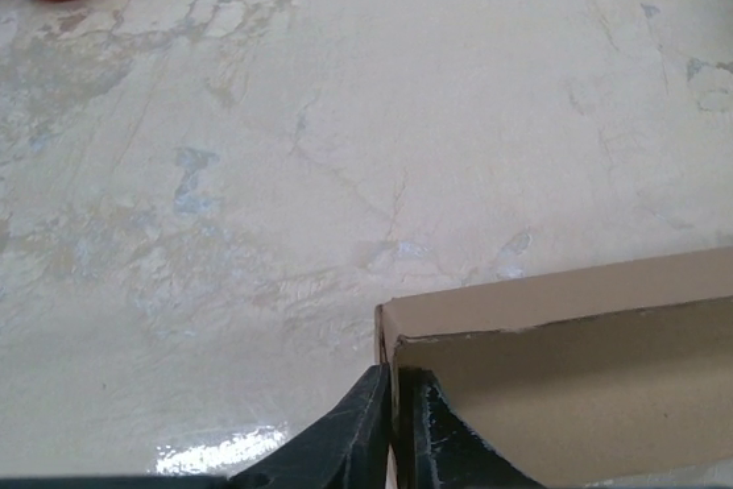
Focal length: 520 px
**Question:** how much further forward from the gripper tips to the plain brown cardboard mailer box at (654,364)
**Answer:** 0.4 inches.

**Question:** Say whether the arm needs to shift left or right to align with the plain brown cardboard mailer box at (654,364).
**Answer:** Right.

